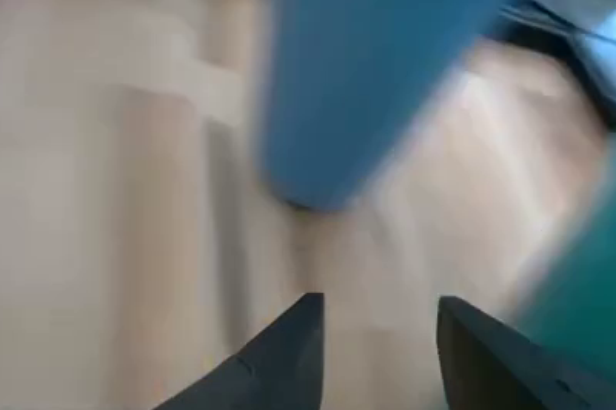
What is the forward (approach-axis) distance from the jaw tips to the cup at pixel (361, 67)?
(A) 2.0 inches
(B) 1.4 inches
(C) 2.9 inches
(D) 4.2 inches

C

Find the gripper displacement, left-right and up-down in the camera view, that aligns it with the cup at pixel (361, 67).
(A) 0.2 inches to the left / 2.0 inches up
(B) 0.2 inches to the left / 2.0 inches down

A

